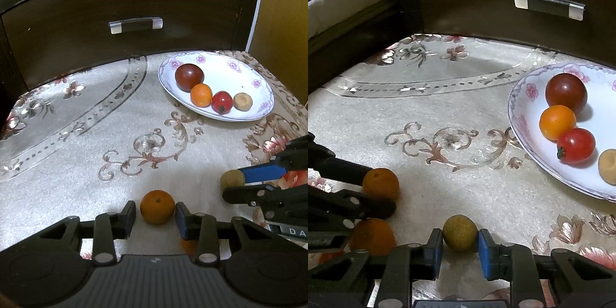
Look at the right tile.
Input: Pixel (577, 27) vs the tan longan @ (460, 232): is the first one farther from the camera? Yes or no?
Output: yes
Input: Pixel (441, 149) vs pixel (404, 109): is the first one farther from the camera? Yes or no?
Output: no
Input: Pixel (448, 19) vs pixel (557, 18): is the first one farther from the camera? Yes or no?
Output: yes
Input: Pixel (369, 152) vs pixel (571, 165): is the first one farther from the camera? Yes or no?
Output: yes
